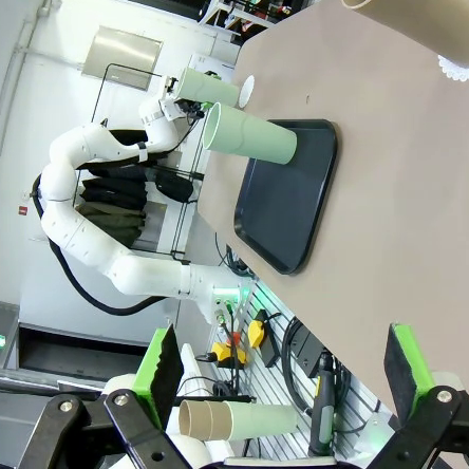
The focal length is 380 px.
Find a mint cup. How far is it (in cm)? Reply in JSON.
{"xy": [232, 131], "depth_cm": 62.8}
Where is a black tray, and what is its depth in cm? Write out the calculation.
Position in the image: (282, 197)
Endpoints: (263, 258), (303, 121)
Size in the image = sqrt((303 - 263)^2 + (258 - 121)^2) = 143 px
Physical size: about 26.3 cm
Depth = focal length * physical size / size in the image = 380 * 26.3 / 143 = 69.9 cm
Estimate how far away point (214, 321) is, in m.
1.138
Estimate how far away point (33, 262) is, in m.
4.059
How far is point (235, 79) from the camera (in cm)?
116.3
